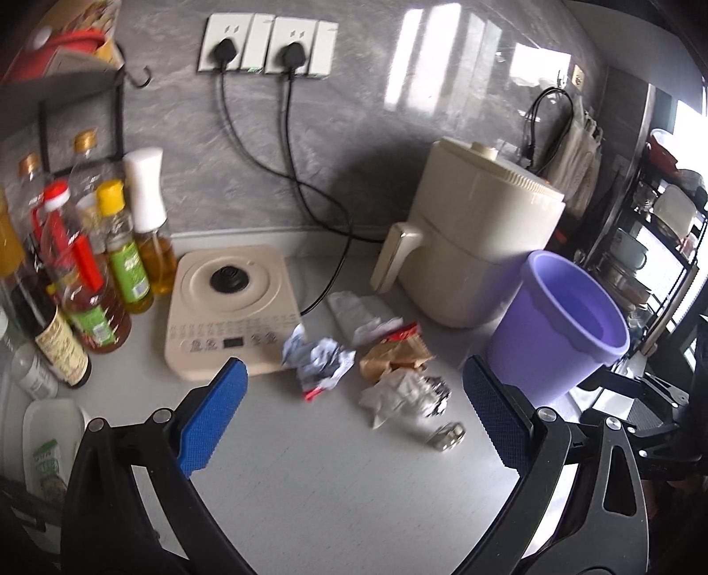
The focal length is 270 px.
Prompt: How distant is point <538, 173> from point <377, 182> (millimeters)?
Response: ~465 millimetres

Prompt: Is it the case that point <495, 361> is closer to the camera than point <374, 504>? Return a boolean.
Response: false

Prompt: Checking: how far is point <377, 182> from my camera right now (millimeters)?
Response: ~447 millimetres

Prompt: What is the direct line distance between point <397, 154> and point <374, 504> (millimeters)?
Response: ~489 millimetres

